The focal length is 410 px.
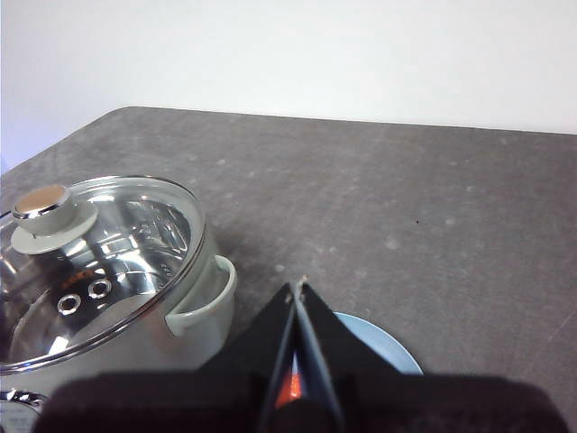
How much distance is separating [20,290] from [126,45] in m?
0.705

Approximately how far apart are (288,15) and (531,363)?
657mm

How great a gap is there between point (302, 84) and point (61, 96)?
2.309ft

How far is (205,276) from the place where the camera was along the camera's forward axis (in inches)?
13.67

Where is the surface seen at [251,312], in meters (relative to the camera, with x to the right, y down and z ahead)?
(-0.049, 0.109, 0.455)

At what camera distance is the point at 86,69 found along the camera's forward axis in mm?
1006

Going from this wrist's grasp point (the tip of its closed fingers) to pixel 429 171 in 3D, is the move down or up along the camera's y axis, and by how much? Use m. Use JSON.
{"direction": "up", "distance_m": 0.093}

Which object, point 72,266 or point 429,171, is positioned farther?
point 429,171

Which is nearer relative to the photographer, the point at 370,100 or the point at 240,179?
the point at 240,179

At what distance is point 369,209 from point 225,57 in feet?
1.589

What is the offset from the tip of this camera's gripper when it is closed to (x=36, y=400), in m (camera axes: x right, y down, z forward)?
(-0.182, 0.104, 0.152)

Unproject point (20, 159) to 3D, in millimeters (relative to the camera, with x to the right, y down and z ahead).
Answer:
(-906, -185, 1342)

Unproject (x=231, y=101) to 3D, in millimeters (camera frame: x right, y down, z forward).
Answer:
(-143, -253, 903)

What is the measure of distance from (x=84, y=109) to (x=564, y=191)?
1.105 meters

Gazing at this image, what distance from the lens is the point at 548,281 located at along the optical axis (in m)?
0.439

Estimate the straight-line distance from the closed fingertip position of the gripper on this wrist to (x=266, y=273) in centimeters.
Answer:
37.2

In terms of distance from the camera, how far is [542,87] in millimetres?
643

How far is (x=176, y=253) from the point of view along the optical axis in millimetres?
438

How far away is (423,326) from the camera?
41.6cm

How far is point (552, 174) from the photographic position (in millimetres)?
584

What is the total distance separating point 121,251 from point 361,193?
1.110 feet

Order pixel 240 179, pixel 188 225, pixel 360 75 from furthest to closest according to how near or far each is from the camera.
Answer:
pixel 360 75 > pixel 240 179 > pixel 188 225

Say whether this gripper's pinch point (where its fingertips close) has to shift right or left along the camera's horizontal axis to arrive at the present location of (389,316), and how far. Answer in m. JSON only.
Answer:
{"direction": "right", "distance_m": 0.100}

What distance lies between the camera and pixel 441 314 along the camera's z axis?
42.4 centimetres

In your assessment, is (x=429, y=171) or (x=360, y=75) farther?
(x=360, y=75)

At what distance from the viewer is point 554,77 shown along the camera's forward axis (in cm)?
62.8

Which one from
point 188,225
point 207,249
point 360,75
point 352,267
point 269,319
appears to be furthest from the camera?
point 360,75
